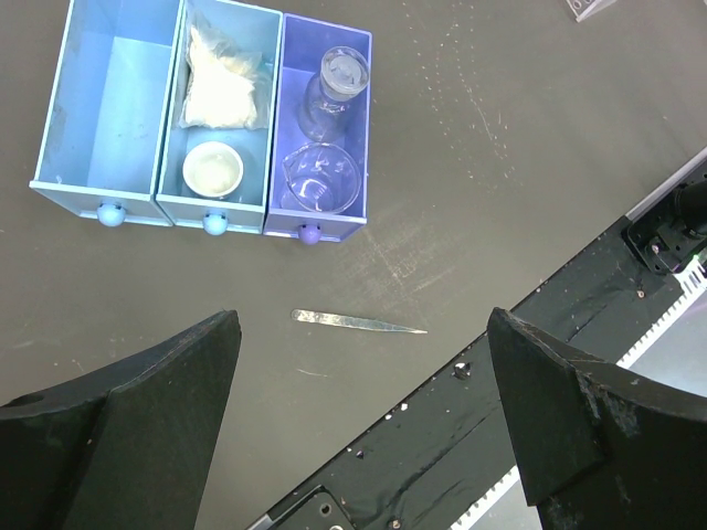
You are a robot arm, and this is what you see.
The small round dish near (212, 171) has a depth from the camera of 13.6 in.
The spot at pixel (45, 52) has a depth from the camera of 14.1 in.
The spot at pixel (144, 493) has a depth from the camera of 3.4 in.
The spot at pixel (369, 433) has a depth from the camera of 15.0 in.
